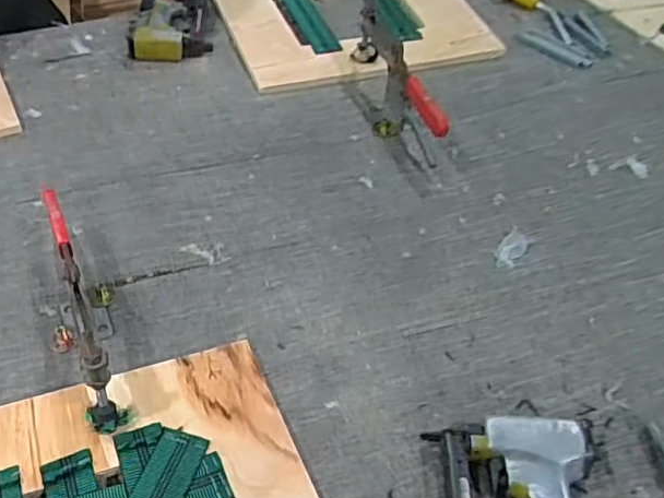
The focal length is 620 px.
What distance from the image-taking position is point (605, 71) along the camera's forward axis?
3.536ft

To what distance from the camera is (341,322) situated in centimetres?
68.7

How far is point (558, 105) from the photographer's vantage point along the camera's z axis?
1007 millimetres

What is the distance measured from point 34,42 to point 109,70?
19.1 cm

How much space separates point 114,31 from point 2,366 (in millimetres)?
725

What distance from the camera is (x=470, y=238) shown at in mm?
809

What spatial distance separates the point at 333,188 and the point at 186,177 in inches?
7.92

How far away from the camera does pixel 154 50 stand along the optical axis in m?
1.021

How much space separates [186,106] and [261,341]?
0.461 meters

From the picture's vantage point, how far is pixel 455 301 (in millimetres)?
727

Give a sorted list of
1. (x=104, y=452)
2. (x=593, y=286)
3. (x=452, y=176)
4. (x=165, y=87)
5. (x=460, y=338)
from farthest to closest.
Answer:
(x=165, y=87) → (x=452, y=176) → (x=593, y=286) → (x=460, y=338) → (x=104, y=452)

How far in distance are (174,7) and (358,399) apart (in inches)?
32.80

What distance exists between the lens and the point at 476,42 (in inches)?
44.33

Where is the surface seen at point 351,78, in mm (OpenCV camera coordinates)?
(20, -268, 1036)

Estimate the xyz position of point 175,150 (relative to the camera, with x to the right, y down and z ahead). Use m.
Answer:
(-0.230, -0.142, 0.884)

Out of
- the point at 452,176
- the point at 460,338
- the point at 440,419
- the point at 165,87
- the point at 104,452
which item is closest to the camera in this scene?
the point at 104,452

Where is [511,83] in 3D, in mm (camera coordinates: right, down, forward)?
(264, -250, 1053)

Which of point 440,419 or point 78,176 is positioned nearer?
point 440,419

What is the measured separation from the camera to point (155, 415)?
0.567 m

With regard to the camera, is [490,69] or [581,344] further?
[490,69]

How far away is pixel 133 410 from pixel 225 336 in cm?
13.3

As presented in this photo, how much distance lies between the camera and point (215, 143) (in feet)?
2.960

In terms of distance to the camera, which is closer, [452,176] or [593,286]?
[593,286]
